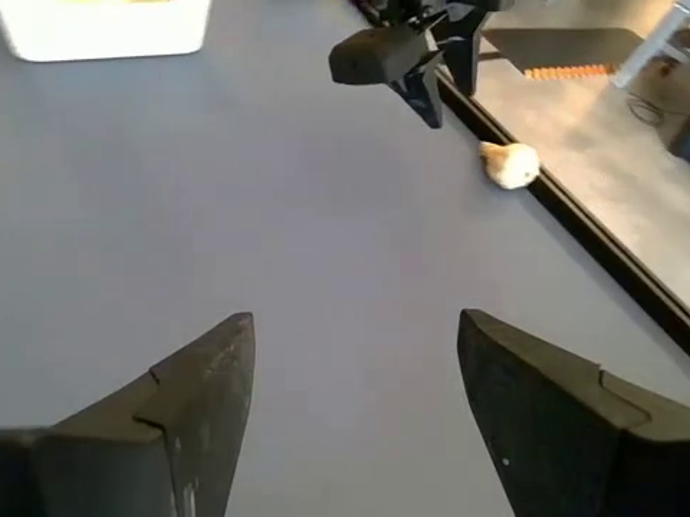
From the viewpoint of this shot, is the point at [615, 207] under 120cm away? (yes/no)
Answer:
No
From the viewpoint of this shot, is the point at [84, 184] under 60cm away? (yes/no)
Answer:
Yes
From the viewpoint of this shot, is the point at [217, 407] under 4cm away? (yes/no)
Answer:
No
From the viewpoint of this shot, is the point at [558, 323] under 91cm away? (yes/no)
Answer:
Yes
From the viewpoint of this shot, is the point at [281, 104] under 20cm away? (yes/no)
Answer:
No
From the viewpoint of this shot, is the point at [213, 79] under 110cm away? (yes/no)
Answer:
Yes
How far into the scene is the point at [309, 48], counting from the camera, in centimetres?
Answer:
About 55.0cm
